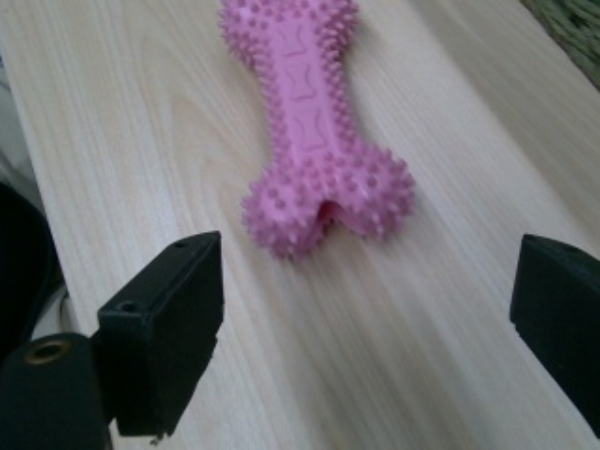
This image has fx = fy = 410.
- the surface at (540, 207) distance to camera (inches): 5.8
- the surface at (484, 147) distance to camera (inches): 6.2
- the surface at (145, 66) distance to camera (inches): 7.8
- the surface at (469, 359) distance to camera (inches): 5.3
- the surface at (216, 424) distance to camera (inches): 5.5
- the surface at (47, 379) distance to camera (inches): 2.2
